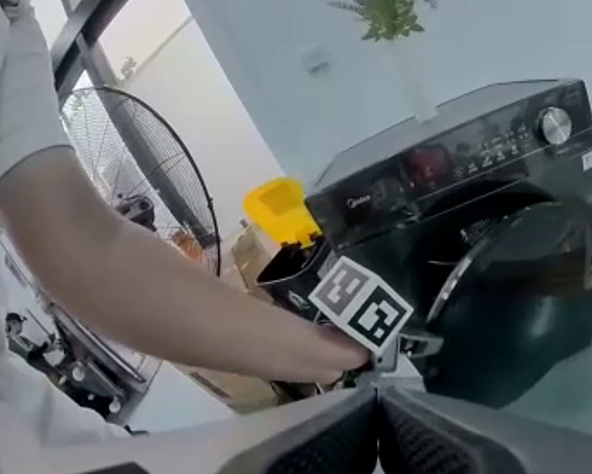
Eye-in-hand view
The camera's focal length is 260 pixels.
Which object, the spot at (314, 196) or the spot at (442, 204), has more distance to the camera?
The spot at (314, 196) is more distant.

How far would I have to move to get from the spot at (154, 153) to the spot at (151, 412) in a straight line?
It comes to 1.69m.

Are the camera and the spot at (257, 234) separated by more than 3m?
No

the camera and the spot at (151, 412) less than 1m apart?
No

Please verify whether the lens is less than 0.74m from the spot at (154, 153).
No

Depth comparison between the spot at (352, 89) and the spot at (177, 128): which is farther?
That's the spot at (177, 128).

